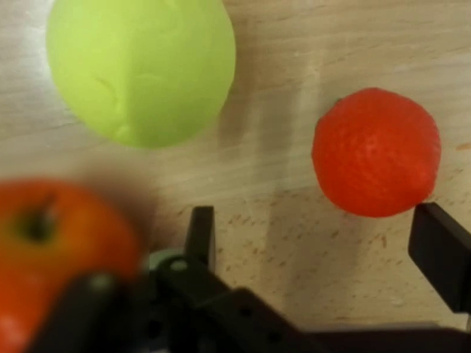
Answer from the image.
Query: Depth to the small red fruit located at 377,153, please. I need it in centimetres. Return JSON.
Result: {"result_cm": 13.4}
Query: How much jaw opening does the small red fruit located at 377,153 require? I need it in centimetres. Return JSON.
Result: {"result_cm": 4.1}
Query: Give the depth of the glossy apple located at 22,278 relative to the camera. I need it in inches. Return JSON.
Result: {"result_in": 5.5}
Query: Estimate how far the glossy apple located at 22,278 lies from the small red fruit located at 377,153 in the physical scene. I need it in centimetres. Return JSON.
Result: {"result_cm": 11.9}
